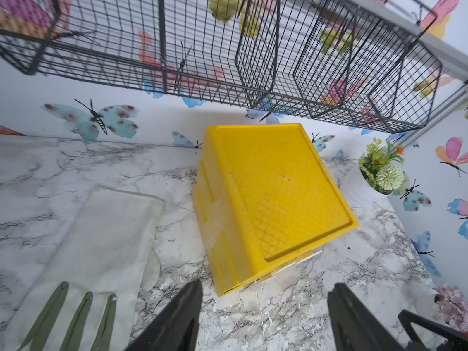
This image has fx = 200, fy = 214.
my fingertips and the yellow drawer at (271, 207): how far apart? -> From the end effector fingertips to the yellow drawer at (271, 207) it is 163 mm.
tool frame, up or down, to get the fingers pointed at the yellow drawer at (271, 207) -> In the gripper frame, pointing straight at the yellow drawer at (271, 207) requires the gripper to move down.
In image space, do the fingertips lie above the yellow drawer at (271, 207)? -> No.
